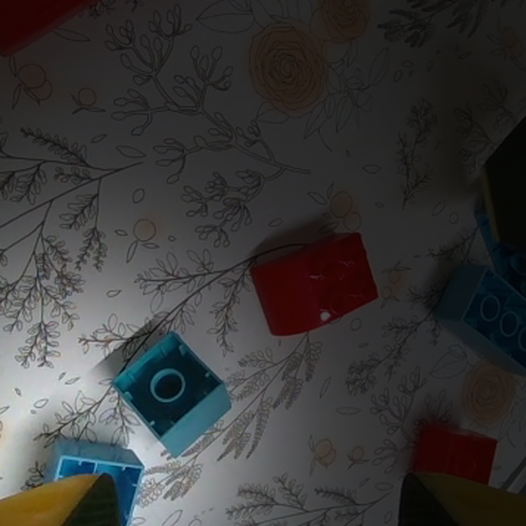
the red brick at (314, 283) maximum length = 5.0 cm.
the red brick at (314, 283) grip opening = 3.4 cm.
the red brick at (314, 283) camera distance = 24.3 cm.
